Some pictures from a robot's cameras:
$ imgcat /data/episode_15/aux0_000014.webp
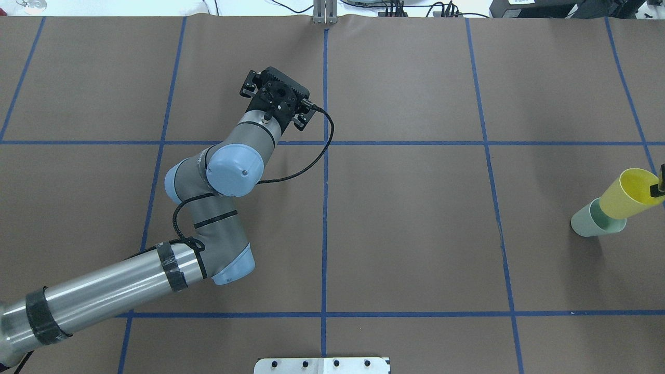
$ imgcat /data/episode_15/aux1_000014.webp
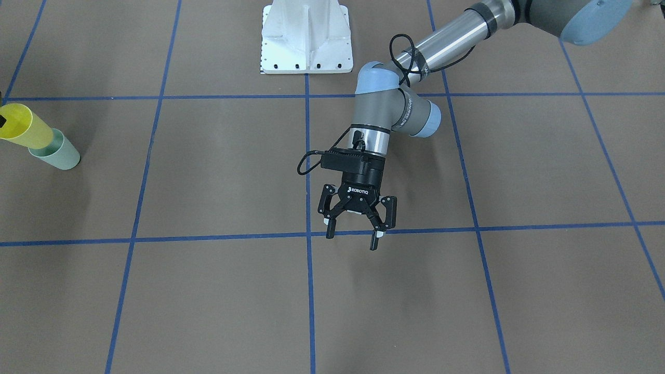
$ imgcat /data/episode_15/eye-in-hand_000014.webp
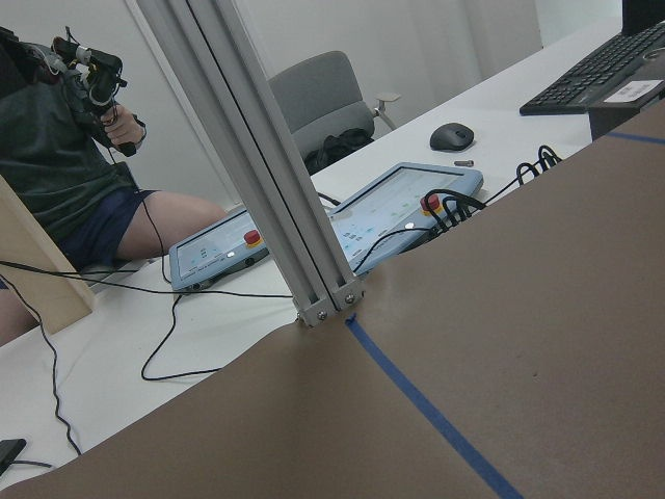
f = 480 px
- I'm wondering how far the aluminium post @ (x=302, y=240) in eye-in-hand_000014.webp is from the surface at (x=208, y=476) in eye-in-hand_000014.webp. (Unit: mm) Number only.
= 209
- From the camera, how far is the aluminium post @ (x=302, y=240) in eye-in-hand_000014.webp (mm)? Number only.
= 444
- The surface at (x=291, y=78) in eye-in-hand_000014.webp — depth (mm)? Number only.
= 1909
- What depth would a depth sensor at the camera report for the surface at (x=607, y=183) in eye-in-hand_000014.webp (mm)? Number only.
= 493
